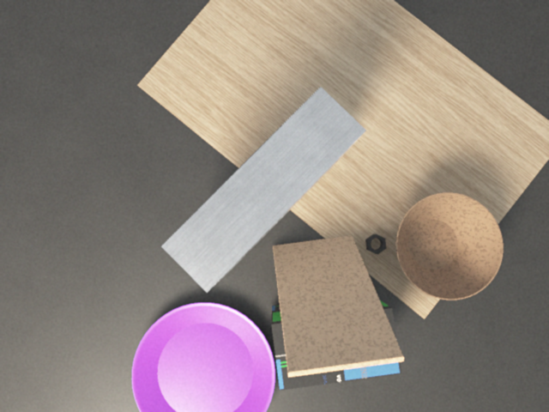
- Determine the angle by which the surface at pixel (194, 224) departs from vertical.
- 90 deg
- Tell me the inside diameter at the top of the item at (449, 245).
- 10.4 centimetres
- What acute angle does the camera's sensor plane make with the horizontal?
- 4 deg
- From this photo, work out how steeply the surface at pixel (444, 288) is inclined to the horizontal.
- 59 deg
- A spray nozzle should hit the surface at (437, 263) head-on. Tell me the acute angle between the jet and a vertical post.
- 1 deg
